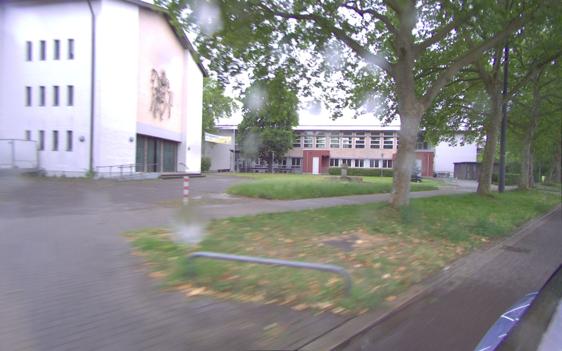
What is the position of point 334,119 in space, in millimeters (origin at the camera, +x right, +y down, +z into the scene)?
(2926, -2578, 14799)

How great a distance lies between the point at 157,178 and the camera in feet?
73.7

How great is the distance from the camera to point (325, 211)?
869 cm

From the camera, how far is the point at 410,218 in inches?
295

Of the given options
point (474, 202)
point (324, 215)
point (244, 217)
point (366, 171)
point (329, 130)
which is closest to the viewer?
point (244, 217)

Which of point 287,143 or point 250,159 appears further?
point 250,159

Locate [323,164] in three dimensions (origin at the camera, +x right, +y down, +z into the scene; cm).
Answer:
(773, -124, 4817)

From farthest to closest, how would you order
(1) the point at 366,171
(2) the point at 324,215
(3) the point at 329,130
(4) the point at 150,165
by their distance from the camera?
(3) the point at 329,130 → (1) the point at 366,171 → (4) the point at 150,165 → (2) the point at 324,215

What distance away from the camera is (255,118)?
45.2 meters

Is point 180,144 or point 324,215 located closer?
point 324,215

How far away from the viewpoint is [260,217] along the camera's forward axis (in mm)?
7208

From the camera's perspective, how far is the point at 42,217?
6.94m

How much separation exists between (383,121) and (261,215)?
1687cm

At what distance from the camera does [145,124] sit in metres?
24.9

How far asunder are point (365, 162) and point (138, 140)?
39.9 metres

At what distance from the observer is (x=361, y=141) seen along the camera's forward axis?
2457 inches

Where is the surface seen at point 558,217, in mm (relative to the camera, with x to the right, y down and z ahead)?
(9941, 1531, 10285)

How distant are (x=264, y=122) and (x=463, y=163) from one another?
102ft

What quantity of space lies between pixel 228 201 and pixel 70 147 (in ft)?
51.0

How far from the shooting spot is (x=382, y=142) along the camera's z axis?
52.5 m

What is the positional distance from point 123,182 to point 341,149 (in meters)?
41.9

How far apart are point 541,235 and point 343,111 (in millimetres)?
9827

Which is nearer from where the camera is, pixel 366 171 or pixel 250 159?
pixel 366 171
